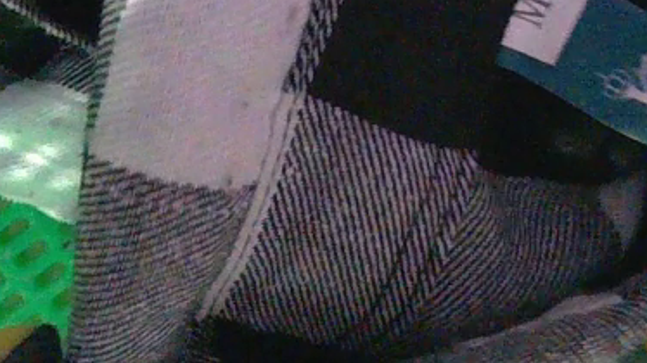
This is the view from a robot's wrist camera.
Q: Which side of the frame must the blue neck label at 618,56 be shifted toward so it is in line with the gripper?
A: left
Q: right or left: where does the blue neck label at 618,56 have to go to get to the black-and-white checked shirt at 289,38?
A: left
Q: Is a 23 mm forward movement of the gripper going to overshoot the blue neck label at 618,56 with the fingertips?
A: yes
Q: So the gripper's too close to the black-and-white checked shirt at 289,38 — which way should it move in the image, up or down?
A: down
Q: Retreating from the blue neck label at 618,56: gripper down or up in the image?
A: down
